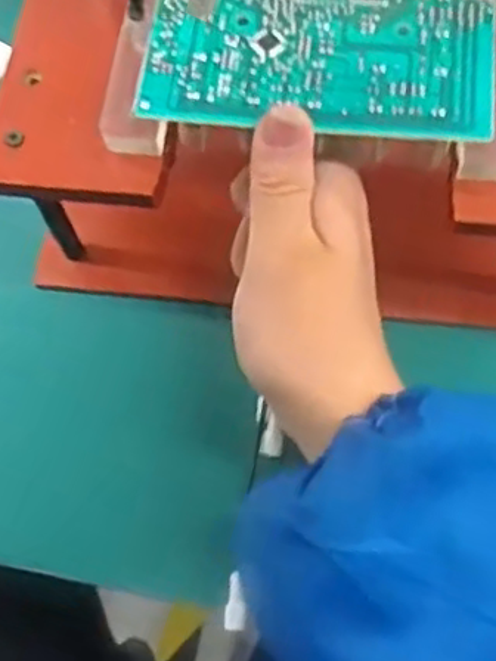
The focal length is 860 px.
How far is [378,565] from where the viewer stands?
0.880ft

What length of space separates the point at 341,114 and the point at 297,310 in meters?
0.072

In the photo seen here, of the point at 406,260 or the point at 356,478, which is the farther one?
the point at 406,260

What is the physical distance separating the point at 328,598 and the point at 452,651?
0.041 m

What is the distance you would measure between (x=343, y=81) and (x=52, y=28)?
12.6 cm

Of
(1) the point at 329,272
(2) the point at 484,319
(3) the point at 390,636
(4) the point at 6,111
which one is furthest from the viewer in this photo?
(2) the point at 484,319

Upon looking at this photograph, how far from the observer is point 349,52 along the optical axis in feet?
1.040

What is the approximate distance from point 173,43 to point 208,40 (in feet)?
0.043

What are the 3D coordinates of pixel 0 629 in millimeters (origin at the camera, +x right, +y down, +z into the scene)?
(-145, 176, 512)

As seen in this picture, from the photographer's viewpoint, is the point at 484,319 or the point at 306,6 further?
the point at 484,319

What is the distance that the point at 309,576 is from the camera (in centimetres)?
27.9

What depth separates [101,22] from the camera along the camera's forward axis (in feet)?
1.175

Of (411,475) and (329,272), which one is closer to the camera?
(411,475)

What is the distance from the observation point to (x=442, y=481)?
27.0 cm

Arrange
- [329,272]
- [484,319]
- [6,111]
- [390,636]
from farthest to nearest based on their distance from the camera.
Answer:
[484,319], [6,111], [329,272], [390,636]

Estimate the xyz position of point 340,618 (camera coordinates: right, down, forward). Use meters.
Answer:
(0.030, 0.093, 0.276)

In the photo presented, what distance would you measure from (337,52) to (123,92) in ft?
0.263

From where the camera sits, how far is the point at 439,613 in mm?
265

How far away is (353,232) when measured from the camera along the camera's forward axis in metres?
0.311

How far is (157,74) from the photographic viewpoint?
318mm

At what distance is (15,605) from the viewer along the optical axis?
516 mm

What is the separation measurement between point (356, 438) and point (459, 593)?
0.188 feet

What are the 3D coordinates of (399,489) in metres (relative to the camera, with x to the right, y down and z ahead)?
(0.048, 0.050, 0.269)
